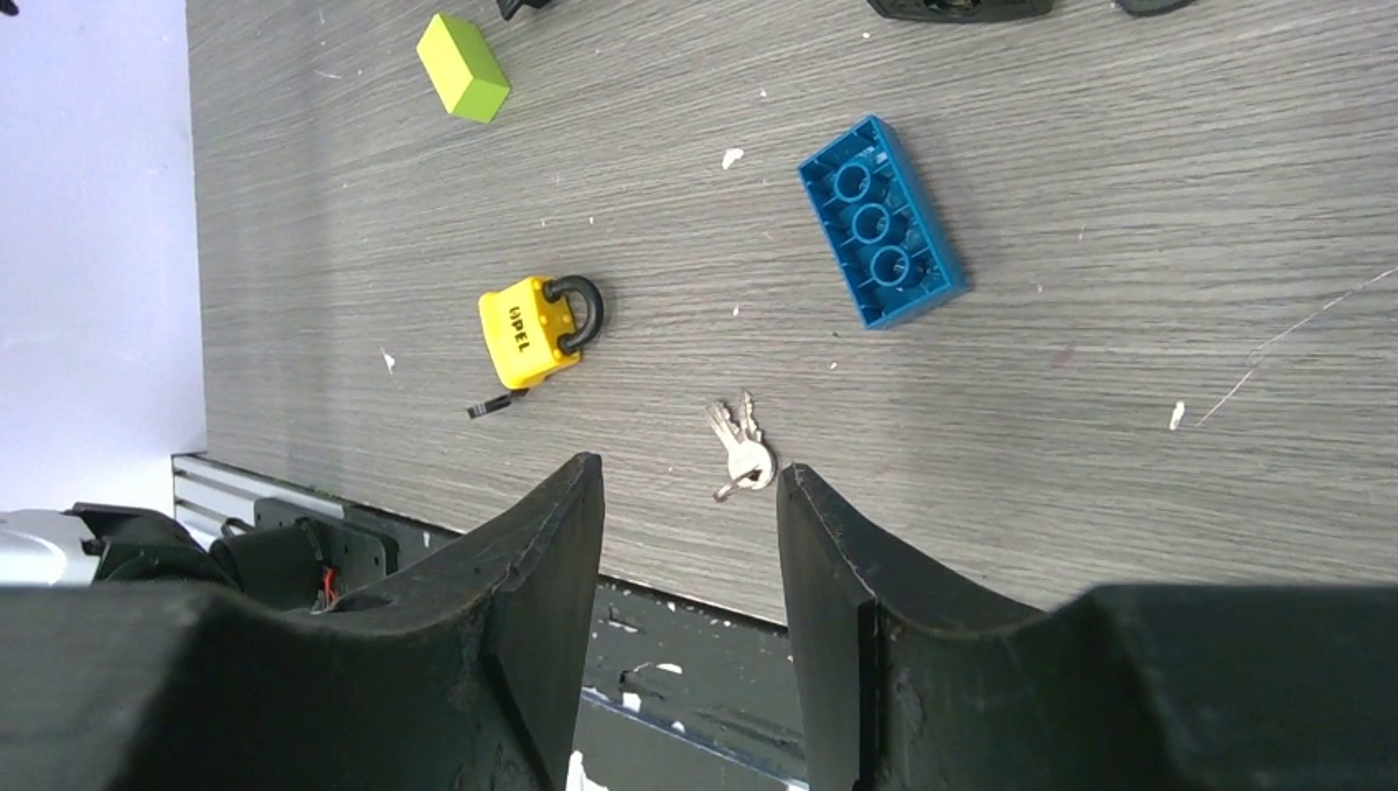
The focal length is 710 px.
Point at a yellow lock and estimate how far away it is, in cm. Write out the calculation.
Position in the image: (536, 338)
Edge pixels: (528, 279), (560, 368)
Size in the image = sqrt((560 - 528)^2 + (368 - 279)^2) = 95 px
True size ≈ 4.4 cm
Distance = focal length * true size / size in the image = 710 * 4.4 / 95 = 32.9 cm
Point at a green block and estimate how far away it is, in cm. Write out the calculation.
Position in the image: (459, 61)
Edge pixels: (434, 83), (490, 52)
Size in the image = sqrt((490 - 434)^2 + (83 - 52)^2) = 64 px
True size ≈ 3.3 cm
Distance = focal length * true size / size in the image = 710 * 3.3 / 64 = 36.6 cm
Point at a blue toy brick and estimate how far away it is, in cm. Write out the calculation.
Position in the image: (876, 215)
Edge pixels: (829, 245), (928, 199)
Size in the image = sqrt((928 - 829)^2 + (245 - 199)^2) = 109 px
True size ≈ 3.5 cm
Distance = focal length * true size / size in the image = 710 * 3.5 / 109 = 22.8 cm
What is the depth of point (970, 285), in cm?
23.9
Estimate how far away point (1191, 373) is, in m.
0.20
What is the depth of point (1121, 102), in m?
0.21
